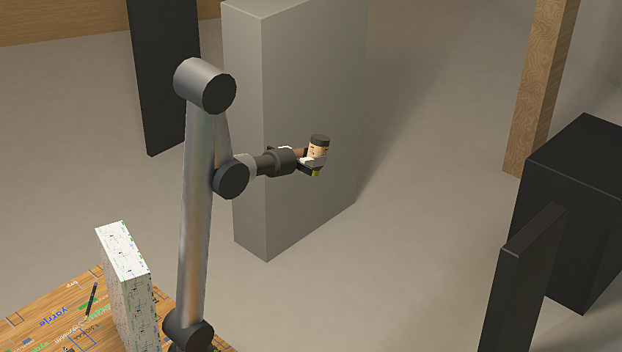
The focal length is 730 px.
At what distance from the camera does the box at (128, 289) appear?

Estimated at 1.44m.

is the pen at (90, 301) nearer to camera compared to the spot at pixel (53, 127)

Yes.

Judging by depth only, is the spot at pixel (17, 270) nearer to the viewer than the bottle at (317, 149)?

No.

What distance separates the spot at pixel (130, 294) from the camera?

It's 1.45m away.

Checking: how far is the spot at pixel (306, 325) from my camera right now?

Somewhere near 2.62m.

